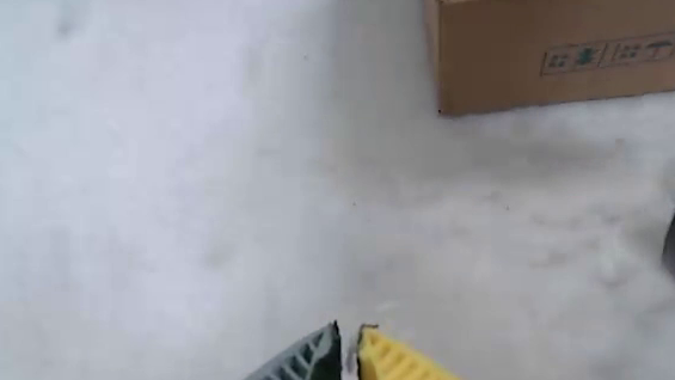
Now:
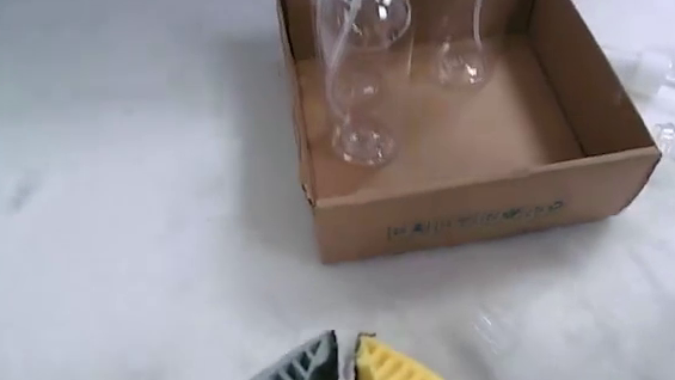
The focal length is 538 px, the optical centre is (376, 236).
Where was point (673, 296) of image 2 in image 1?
out of view
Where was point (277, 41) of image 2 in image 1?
out of view
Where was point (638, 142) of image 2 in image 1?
out of view
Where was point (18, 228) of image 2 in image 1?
[58, 62]
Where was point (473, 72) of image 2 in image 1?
out of view
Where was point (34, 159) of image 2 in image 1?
out of view
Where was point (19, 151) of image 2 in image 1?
out of view
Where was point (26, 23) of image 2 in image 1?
out of view
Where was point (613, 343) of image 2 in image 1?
out of view
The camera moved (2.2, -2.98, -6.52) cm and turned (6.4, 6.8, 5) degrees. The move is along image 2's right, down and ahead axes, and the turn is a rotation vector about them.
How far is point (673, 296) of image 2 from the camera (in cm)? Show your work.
Match in image 1: out of view, so can't triangulate
Depth ~ 25.0 cm
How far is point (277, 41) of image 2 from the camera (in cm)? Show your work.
Match in image 1: out of view, so can't triangulate
Depth ~ 34.2 cm
